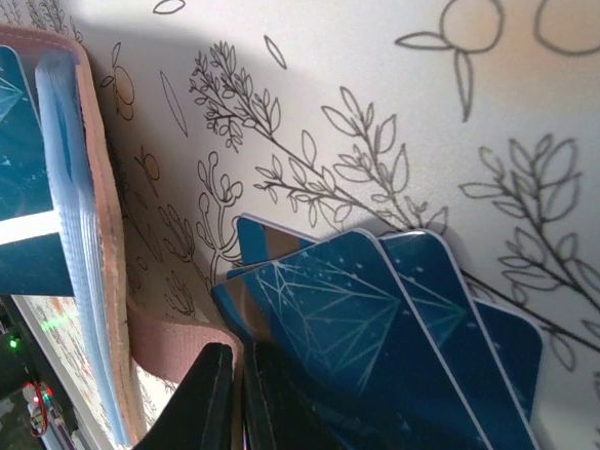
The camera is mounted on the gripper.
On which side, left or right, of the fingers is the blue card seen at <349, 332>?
Hmm, right.
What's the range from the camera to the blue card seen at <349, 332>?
I'd estimate 74mm.
